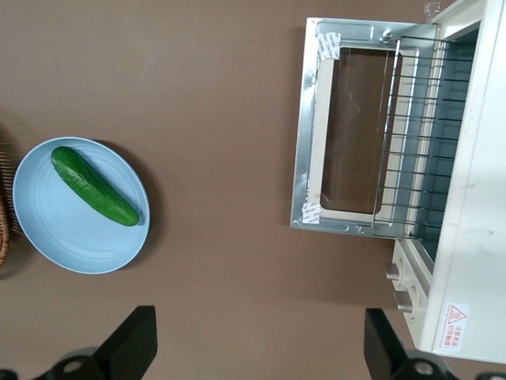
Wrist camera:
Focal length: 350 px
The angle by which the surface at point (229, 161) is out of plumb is 90°.
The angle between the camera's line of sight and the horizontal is 72°.
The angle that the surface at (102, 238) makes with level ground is 1°.
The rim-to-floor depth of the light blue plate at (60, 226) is 19 millimeters.
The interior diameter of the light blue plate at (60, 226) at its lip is 213 millimeters.
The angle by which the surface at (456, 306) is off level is 2°.
